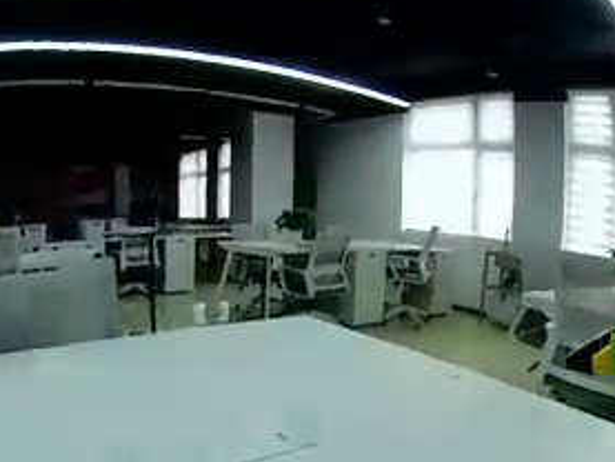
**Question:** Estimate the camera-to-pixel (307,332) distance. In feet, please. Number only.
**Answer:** 3.6

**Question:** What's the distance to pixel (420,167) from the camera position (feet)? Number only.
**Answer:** 19.3

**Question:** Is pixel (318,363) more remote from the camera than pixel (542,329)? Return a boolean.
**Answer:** false

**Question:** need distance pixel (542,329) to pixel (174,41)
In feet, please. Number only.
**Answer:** 11.7

